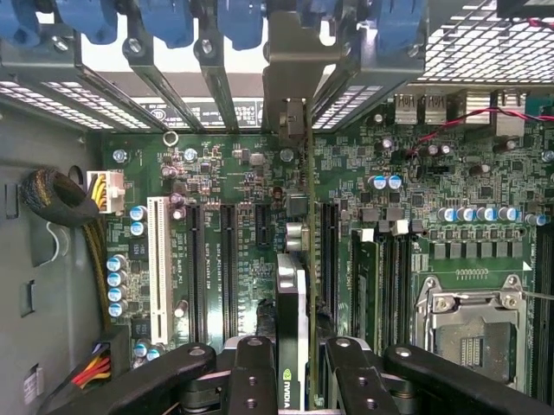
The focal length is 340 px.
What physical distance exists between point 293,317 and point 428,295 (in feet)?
0.330

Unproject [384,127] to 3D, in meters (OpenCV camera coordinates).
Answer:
(0.068, -0.052, 0.211)

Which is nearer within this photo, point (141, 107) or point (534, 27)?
point (534, 27)

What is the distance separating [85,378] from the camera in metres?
0.168

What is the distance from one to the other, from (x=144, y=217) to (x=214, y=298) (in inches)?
2.56

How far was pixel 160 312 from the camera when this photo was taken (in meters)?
0.198

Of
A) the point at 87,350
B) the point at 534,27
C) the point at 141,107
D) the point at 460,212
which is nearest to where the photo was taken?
the point at 534,27

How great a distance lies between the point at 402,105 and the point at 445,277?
4.44 inches

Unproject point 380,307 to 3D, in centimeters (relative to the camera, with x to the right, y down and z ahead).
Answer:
(6.7, 6.1, 21.7)

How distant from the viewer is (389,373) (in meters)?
0.095

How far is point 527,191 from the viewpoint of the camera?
220 mm

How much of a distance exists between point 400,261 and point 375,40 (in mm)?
150

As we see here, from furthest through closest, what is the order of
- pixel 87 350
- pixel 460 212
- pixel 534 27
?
pixel 460 212, pixel 87 350, pixel 534 27

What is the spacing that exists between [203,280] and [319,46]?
0.504 ft

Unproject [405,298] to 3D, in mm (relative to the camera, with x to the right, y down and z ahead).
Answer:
(83, 56, 217)

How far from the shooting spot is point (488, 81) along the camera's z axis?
175mm

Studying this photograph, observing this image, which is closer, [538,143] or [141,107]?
[141,107]

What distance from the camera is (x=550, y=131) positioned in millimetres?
221

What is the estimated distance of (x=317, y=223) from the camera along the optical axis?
21.2 cm

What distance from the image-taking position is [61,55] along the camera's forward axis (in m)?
0.096

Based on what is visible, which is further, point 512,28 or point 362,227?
point 362,227

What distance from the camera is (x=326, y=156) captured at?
212 millimetres

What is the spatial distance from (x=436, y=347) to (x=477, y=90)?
0.522ft
